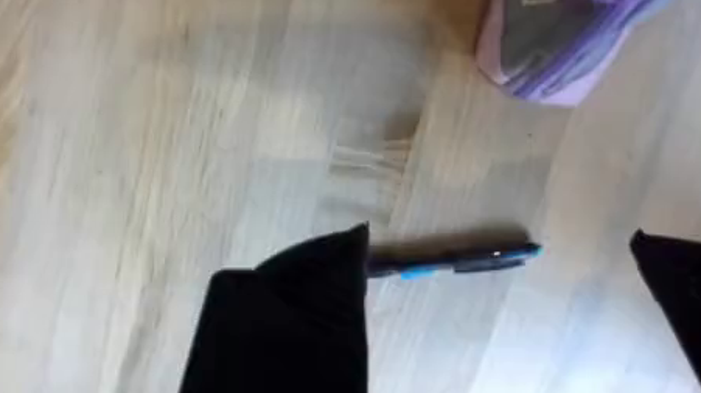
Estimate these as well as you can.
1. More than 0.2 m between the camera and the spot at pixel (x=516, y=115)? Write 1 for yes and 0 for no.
1
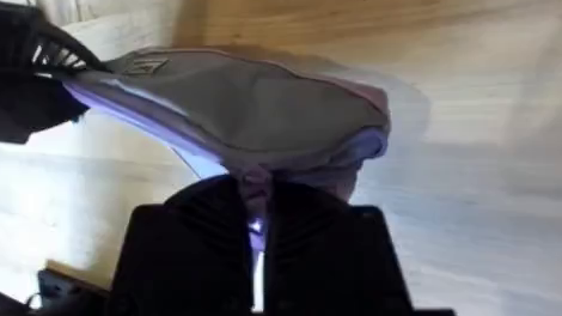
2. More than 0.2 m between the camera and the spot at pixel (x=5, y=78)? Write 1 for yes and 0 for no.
1
